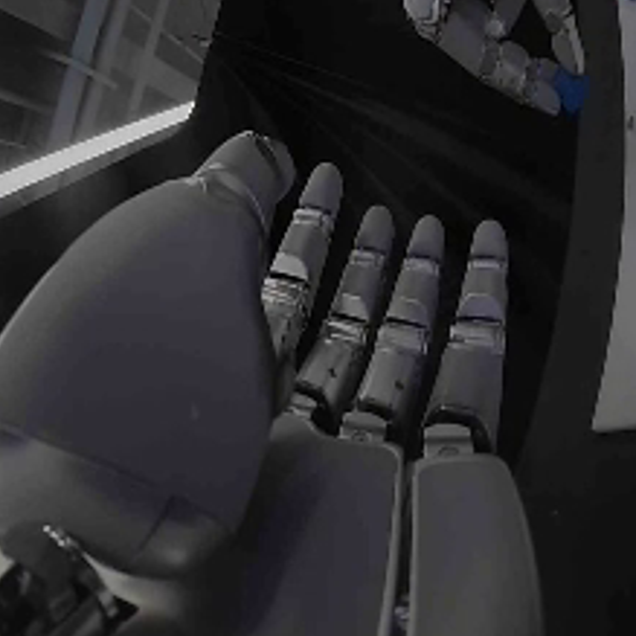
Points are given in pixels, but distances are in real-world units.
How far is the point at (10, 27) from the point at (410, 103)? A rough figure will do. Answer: 212 centimeters.
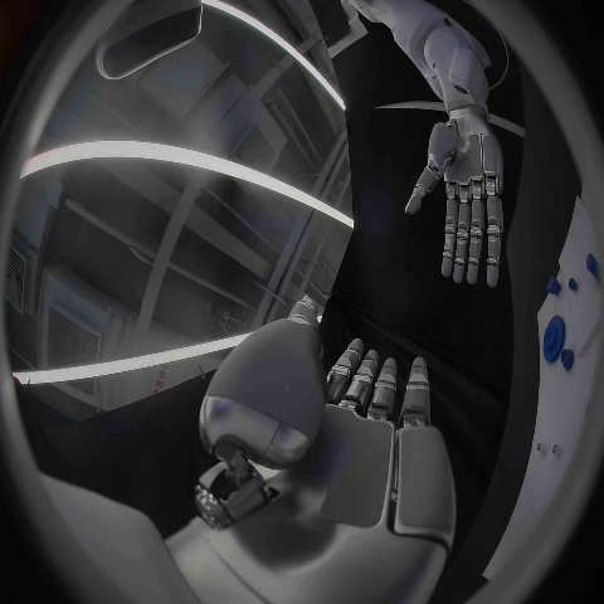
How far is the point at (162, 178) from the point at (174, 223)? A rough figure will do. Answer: 39 centimeters.
